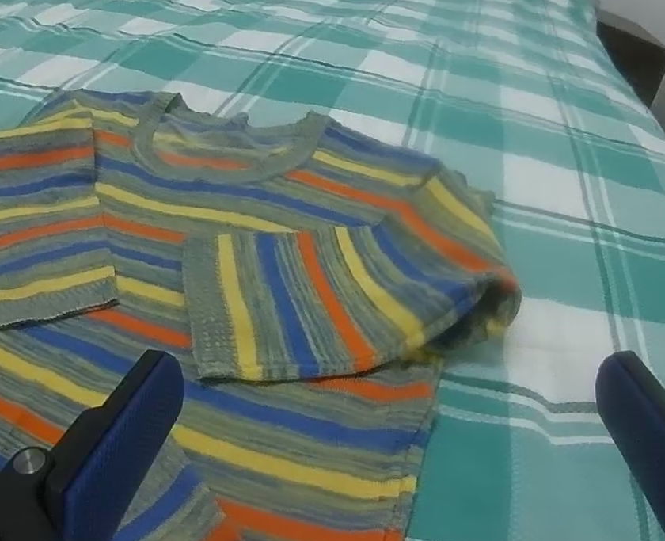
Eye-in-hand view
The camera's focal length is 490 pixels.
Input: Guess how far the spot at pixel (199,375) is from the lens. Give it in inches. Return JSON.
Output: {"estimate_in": 9.0}
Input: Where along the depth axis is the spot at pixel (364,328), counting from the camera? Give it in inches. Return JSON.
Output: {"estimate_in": 10.2}
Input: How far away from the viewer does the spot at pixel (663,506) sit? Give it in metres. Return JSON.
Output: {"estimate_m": 0.065}
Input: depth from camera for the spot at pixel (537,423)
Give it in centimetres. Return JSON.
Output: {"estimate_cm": 23.1}
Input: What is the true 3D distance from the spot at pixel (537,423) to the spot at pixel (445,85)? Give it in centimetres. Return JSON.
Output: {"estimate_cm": 40.5}
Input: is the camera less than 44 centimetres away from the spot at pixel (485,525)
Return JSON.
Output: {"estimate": true}
